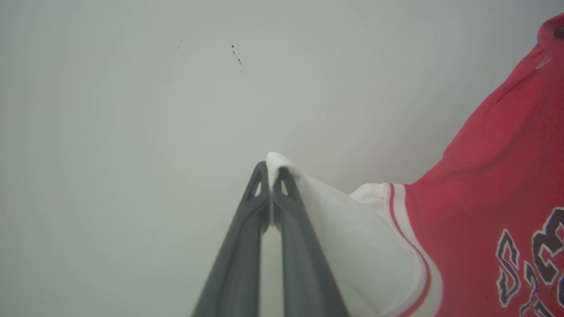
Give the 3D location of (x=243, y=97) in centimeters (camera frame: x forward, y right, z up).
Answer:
(40.3, -7.2, 10.2)

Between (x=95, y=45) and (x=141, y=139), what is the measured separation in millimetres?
174

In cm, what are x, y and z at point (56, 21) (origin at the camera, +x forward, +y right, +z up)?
(33.2, -37.9, 21.9)

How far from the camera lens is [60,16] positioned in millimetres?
332

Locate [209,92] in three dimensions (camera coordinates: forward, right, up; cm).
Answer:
(38.8, -13.1, 10.8)

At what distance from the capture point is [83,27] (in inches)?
13.33

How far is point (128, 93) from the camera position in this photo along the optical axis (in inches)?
14.39

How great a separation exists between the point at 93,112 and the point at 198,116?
0.579 feet

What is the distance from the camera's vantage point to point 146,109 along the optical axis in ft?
1.220

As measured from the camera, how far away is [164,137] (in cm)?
38.3

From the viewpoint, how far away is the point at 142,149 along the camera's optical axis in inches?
14.96

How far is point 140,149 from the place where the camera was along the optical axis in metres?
0.379

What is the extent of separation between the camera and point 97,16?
340 mm

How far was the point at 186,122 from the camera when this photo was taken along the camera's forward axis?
1.268 feet
